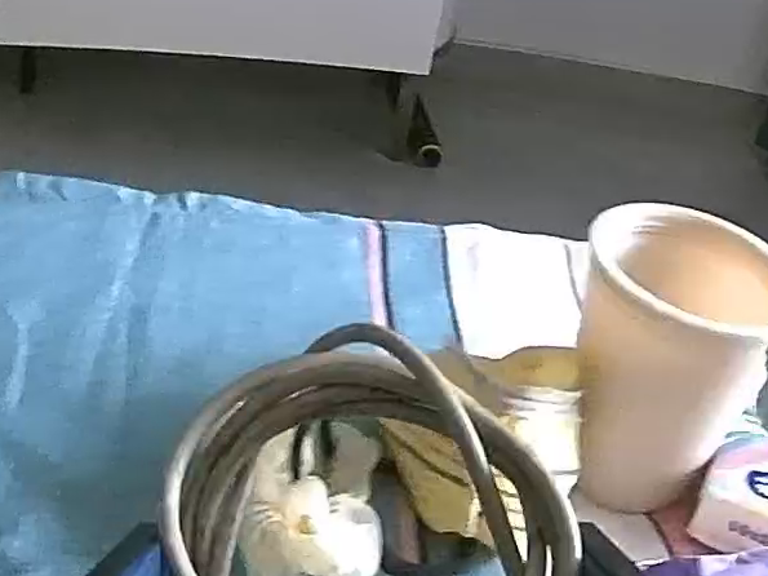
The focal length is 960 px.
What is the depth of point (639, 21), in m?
1.62
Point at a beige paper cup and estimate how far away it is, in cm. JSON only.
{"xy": [704, 275], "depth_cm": 36.4}
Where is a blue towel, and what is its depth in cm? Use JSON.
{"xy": [8, 421], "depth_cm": 36.0}
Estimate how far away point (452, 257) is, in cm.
49.0
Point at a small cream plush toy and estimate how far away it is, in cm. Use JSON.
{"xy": [309, 526], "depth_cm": 28.7}
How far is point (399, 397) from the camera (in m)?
0.14
